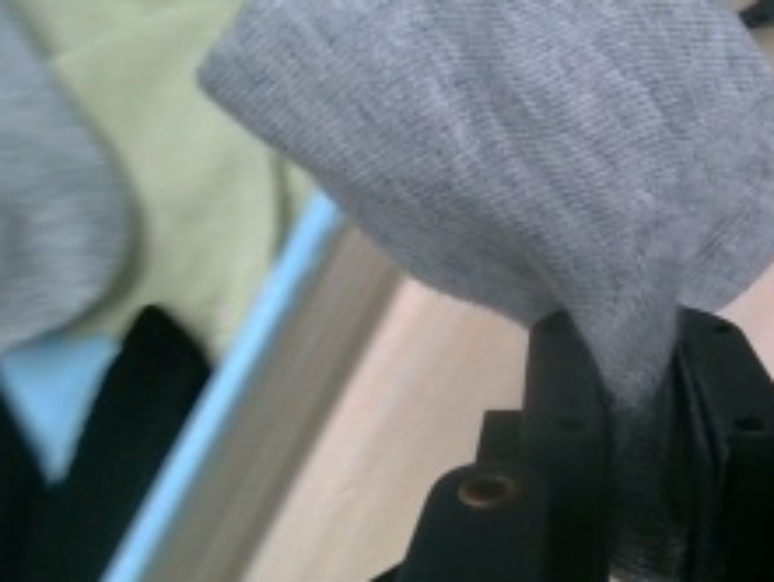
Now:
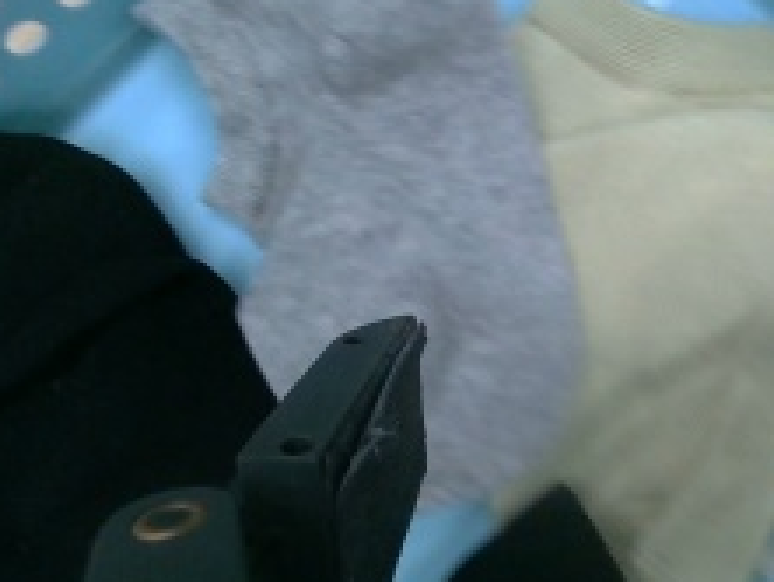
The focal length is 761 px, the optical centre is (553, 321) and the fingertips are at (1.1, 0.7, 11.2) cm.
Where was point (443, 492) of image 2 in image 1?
[39, 326]
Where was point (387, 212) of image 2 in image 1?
out of view
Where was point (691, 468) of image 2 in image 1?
[232, 266]
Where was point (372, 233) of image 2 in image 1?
out of view
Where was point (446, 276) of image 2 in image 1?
out of view
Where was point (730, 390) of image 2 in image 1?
[242, 203]
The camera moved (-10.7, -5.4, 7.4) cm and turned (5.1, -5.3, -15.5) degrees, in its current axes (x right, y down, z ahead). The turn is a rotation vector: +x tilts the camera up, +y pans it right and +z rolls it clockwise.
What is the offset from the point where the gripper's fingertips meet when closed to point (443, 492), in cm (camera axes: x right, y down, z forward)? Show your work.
Match in image 1: (39, 326)
Lens distortion: small
Without the rotation = (39, 326) rotated by (-5.1, 5.3, 15.5) degrees = (144, 270)
Disparity in x = 144 - 443 = -299 px
Pixels from centre = 144 - 553 = -409 px
Depth = (focal length * move right - pixels from centre * move ahead) / disparity = (761 * (-10.7) - (-409) * 7.4) / (-299) = (-8142.7 - (-3026.6)) / (-299) = -5116.1 / (-299) = 17.1 cm
Right of the camera = (x - centre x) * depth / focal length = (443 - 553) * 17.1 / 761 = -2.5 cm
Down from the camera = (y - centre y) * depth / focal length = (492 - 321) * 17.1 / 761 = 3.8 cm
From the fingertips = (right, down, depth) - fingertips = (-2.5, 3.8, 17.1) - (1.1, 0.7, 11.2) = (-3.6, 3.1, 5.9) cm
Between the fingers? no
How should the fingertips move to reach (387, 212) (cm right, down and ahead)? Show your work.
Match in image 1: out of view, so can't triangulate
Depth ~ 17.2 cm
Right of the camera = (x - centre x) * depth / focal length = (387 - 553) * 17.2 / 761 = -3.8 cm
Down from the camera = (y - centre y) * depth / focal length = (212 - 321) * 17.2 / 761 = -2.5 cm
From the fingertips = (right, down, depth) - fingertips = (-3.8, -2.5, 17.2) - (1.1, 0.7, 11.2) = (-4.9, -3.2, 6.0) cm
Between the fingers? no
